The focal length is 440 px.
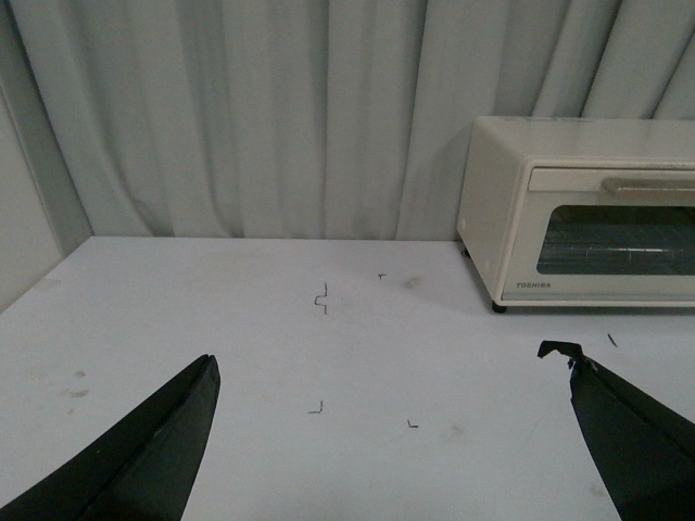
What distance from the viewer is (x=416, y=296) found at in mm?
573

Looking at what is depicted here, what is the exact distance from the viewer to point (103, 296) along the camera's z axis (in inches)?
22.25

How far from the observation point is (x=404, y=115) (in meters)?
0.59

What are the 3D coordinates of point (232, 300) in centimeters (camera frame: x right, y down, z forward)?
(-14.9, 4.4, 56.5)

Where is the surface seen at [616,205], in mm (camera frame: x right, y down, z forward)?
(277, -63, 442)

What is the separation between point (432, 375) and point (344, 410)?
104 mm

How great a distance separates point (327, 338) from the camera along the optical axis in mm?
503

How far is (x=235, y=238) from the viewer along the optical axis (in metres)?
0.71

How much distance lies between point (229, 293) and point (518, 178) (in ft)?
1.25

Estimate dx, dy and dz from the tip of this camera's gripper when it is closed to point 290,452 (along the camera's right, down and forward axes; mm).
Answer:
(-58, 139, 271)

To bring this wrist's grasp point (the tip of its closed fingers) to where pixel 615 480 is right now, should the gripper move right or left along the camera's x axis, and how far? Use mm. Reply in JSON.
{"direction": "right", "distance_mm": 45}

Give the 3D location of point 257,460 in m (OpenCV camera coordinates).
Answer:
(-0.076, 0.164, 0.365)

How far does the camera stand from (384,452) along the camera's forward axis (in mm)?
373

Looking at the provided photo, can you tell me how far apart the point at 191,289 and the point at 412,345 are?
30.4cm

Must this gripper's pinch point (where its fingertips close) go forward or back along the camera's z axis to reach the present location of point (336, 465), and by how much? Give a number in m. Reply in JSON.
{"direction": "forward", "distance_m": 0.260}

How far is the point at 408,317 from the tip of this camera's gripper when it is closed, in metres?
0.44

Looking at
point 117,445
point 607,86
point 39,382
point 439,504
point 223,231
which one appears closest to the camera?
point 117,445

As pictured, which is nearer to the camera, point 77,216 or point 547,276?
point 547,276

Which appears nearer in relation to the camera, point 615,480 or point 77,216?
point 615,480

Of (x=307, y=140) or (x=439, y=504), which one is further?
(x=307, y=140)

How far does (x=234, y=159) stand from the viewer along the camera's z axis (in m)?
0.63

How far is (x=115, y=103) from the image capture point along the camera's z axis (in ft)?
1.91

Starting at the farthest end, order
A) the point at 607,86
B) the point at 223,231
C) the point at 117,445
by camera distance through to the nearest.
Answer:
the point at 223,231 → the point at 607,86 → the point at 117,445

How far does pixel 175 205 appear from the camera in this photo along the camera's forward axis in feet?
2.17

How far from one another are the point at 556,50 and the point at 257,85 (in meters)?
0.38

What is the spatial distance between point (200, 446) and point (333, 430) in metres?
0.32

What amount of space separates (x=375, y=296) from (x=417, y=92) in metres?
0.27
